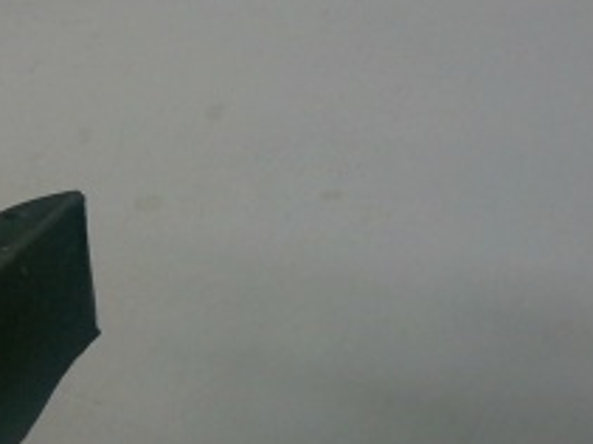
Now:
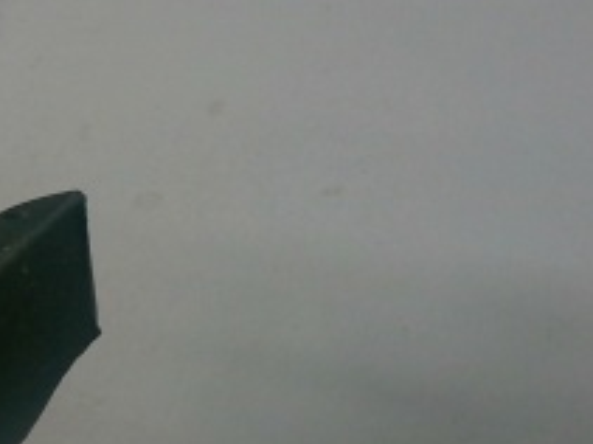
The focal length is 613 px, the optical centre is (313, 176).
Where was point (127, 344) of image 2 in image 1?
[127, 345]
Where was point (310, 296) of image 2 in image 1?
[309, 298]
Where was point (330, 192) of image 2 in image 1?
[329, 195]
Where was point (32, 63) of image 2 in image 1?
[31, 66]
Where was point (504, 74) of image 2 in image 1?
[501, 79]
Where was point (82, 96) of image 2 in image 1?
[82, 99]
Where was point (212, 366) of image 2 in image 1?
[212, 368]
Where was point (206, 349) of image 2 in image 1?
[206, 351]
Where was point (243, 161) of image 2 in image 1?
[242, 164]
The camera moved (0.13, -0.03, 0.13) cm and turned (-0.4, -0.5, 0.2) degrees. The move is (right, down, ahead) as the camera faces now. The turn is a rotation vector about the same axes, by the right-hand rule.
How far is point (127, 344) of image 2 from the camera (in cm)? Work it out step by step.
Match in image 1: (127, 345)
Lens distortion: small
Corrected for the turn = (127, 345) rotated by (0.4, 0.5, -0.2) degrees = (134, 341)
Shift in x = 134 - 127 = 7 px, too small to triangulate
Estimated depth ≈ 16.2 cm
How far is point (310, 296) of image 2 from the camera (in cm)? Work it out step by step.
Match in image 1: (309, 298)
Lens distortion: small
Corrected for the turn = (309, 298) rotated by (0.4, 0.5, -0.2) degrees = (315, 294)
Shift in x = 315 - 310 = 5 px, too small to triangulate
Estimated depth ≈ 16.2 cm
